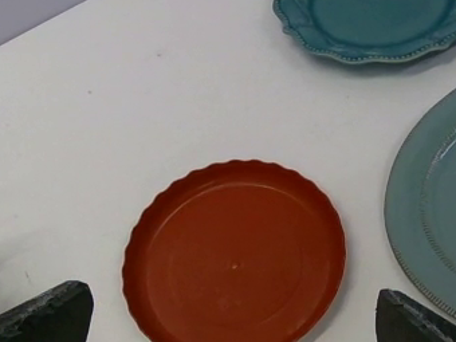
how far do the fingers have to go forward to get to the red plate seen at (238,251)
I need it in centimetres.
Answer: Around 17.8cm forward.
